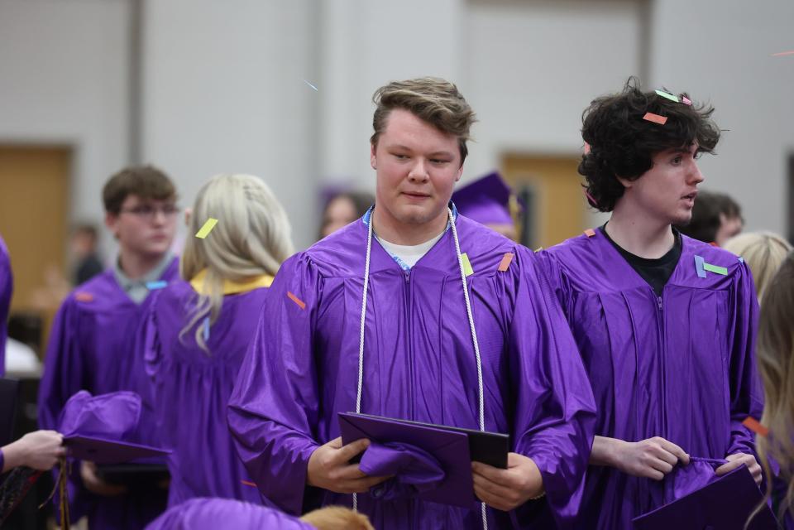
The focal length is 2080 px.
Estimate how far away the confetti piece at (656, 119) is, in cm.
621.9
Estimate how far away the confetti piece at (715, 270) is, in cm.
619.9
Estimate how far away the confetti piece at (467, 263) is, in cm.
566.4
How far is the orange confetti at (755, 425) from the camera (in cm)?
479.7
